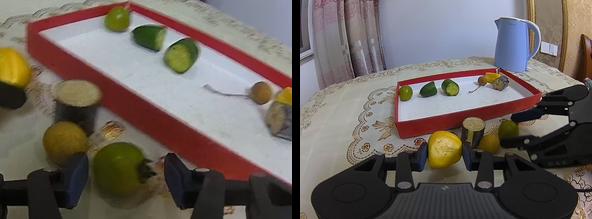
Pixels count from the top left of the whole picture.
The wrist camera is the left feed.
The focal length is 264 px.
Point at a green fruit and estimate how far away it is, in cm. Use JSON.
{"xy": [119, 168], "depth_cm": 15.0}
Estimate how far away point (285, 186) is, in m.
0.073
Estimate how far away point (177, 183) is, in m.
0.099
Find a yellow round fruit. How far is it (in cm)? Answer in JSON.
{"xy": [64, 141], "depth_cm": 16.1}
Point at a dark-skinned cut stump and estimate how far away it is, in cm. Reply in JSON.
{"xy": [76, 105], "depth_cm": 17.7}
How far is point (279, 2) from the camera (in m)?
0.979
